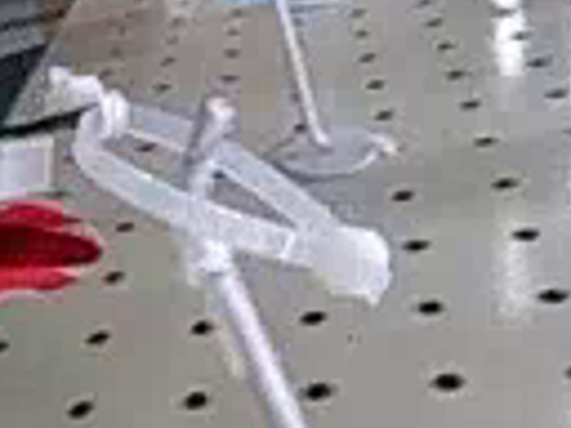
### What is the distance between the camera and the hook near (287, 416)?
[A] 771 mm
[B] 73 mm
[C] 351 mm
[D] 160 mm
[D] 160 mm

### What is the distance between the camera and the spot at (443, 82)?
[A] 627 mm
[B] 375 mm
[B] 375 mm

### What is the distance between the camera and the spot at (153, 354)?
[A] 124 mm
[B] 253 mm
[B] 253 mm

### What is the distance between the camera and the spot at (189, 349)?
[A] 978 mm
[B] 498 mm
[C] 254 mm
[C] 254 mm

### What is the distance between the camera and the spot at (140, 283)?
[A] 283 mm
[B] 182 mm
[A] 283 mm

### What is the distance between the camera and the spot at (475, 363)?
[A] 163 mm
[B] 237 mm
[B] 237 mm

